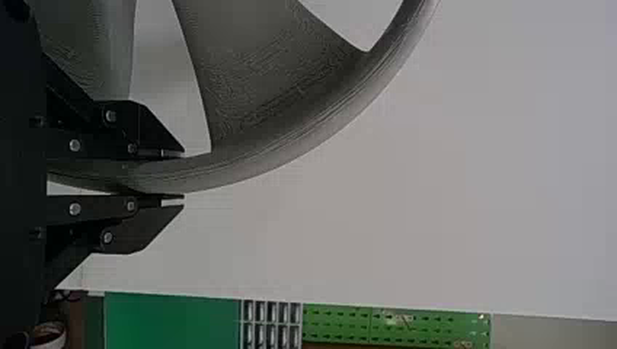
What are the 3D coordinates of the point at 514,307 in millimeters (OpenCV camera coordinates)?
(238, 152, 363)

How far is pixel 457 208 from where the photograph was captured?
358 mm

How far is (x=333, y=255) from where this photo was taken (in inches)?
14.38

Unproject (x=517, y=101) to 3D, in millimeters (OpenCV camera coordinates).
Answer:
(232, -86, 349)

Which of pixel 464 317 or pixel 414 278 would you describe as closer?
pixel 414 278

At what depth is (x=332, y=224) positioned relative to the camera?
0.363m

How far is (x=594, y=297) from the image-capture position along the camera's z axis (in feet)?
1.181

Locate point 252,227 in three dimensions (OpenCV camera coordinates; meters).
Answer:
(-0.067, 0.058, 0.366)

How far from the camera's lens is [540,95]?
1.142ft

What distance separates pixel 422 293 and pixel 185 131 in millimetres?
332

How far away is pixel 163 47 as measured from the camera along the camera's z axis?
0.354 meters

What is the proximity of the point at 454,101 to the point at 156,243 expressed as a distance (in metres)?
0.381

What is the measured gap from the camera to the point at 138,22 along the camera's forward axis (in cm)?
35.3

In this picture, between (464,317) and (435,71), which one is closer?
(435,71)

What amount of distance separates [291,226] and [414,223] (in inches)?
5.54

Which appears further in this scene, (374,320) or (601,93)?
(374,320)

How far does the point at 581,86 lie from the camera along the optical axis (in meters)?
0.346

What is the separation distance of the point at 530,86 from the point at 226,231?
38.2 cm

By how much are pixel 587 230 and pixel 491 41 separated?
24.3 cm

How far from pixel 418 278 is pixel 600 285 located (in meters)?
0.209

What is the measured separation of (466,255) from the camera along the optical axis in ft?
1.185
